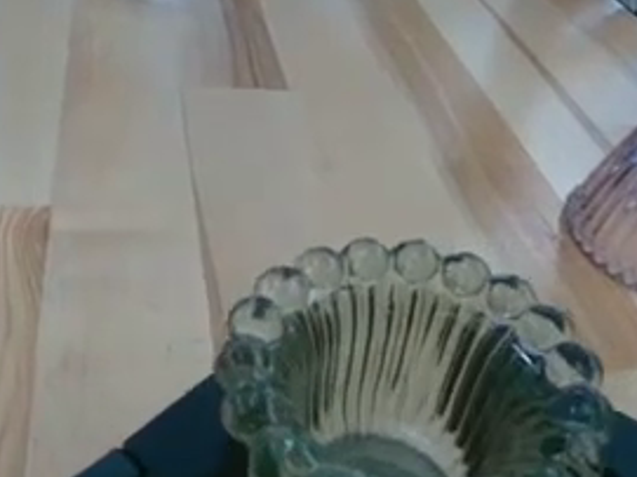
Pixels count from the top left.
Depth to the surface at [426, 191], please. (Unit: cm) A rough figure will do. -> Approximately 29 centimeters
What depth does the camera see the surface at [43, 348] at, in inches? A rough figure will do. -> Approximately 8 inches
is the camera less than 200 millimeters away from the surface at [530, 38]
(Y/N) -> N
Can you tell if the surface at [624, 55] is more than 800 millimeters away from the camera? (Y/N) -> N
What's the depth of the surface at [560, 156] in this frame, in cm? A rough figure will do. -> Approximately 32 centimeters
